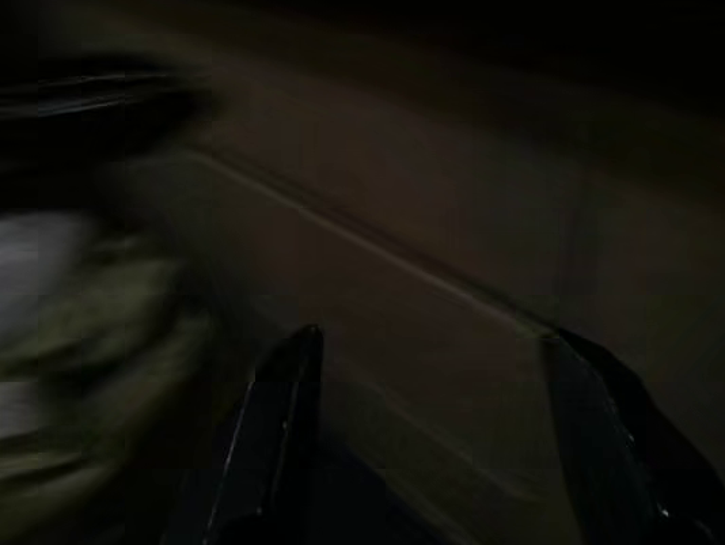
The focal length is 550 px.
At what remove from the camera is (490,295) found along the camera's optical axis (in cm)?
39.3

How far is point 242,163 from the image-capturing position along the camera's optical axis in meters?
0.570

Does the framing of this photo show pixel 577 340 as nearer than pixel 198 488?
No

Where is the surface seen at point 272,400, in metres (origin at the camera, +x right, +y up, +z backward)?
(-0.014, -0.019, -0.083)

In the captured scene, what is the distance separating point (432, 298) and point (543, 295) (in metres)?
0.112

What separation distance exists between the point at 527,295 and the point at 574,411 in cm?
28.3

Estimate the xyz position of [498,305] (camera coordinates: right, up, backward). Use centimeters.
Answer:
(9.8, -2.2, -39.2)

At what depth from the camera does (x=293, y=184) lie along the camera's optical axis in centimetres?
51.9

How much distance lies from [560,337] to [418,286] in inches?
13.96

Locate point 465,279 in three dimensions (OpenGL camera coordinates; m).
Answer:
(0.076, -0.004, -0.405)

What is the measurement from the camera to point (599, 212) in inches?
11.32

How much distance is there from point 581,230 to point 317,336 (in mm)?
240

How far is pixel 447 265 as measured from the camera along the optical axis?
412 millimetres

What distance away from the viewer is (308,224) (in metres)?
0.541

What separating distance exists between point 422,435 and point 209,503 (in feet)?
1.866

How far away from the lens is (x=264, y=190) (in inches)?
22.57

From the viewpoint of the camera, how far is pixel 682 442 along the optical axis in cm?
7.7

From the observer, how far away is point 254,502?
0.068 metres
